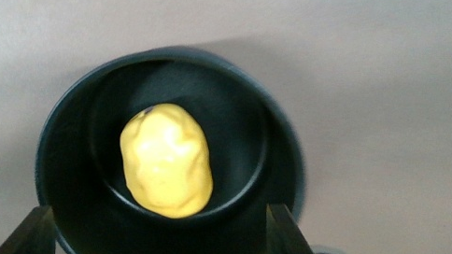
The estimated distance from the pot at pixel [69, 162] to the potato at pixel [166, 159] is 8 cm.
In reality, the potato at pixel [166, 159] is 6 cm wide.
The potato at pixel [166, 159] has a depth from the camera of 25 cm.
